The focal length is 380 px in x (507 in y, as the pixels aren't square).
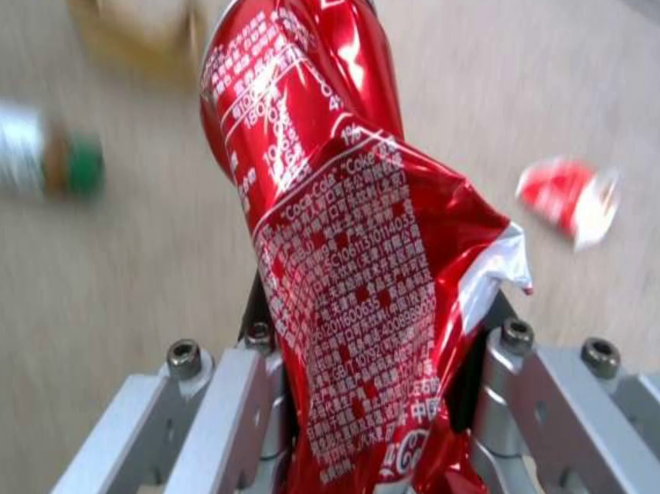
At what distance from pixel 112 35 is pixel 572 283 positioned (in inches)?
24.97

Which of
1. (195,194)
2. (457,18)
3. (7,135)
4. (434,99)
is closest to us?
(7,135)

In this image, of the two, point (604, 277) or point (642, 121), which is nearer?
point (604, 277)

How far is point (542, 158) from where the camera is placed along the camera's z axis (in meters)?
0.658

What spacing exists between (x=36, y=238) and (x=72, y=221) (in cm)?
3.0

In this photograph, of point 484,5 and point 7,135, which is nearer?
point 7,135

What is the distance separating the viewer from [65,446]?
28.6 centimetres

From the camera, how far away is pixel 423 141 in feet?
1.916

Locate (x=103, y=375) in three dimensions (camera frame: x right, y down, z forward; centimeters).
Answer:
(-19.1, 8.2, 31.5)

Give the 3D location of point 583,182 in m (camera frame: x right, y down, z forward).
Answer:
(0.399, -0.076, 0.589)

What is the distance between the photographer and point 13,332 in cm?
31.2

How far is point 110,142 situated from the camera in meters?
0.427

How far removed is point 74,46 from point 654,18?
5.181 feet

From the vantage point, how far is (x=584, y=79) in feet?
2.821

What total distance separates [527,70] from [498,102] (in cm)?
16.1

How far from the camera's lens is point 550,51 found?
2.885 feet

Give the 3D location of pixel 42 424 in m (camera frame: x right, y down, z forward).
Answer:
(-0.223, 0.103, 0.288)

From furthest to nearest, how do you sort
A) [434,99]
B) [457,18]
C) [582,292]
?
1. [457,18]
2. [434,99]
3. [582,292]

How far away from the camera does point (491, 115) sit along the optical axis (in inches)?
26.63

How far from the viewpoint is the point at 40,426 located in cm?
28.8

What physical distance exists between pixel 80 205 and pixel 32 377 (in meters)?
0.137

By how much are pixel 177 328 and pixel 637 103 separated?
1050 millimetres

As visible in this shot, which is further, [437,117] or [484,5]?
[484,5]
